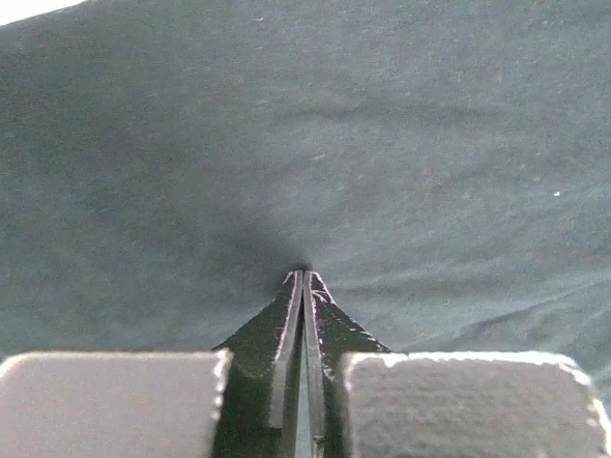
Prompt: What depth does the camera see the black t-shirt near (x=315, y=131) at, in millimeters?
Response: 127

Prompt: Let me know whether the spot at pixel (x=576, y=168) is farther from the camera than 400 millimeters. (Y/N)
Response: N

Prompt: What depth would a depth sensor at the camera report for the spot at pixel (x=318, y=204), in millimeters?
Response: 139

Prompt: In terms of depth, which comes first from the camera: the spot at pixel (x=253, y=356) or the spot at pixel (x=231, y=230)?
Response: spot at pixel (x=253, y=356)

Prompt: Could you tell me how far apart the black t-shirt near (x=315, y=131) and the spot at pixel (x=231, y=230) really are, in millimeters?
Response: 43

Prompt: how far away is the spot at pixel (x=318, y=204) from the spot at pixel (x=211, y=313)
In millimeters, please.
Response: 57

